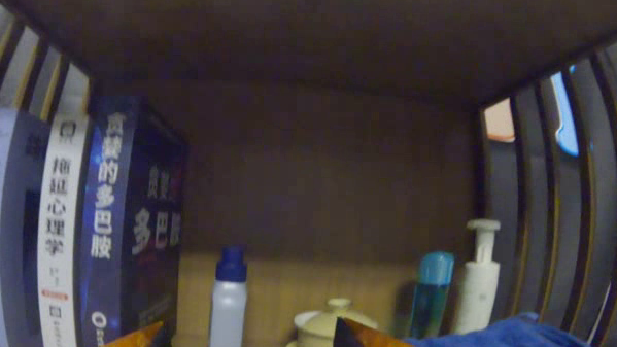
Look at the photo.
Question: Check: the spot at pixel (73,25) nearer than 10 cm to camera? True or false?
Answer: false

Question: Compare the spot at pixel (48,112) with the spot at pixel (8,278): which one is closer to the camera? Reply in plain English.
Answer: It looks like the spot at pixel (8,278) is nearer.

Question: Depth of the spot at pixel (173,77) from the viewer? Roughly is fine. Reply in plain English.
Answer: It's 39 cm away.

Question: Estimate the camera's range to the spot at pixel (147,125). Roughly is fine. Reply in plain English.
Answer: 25 cm or so.

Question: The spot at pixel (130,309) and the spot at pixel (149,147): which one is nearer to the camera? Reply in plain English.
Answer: That's the spot at pixel (130,309).

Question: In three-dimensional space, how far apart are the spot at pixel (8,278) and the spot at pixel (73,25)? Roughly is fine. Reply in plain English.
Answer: Somewhere around 28 cm.

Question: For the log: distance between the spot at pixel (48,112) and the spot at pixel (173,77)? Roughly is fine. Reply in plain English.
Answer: Around 17 cm.

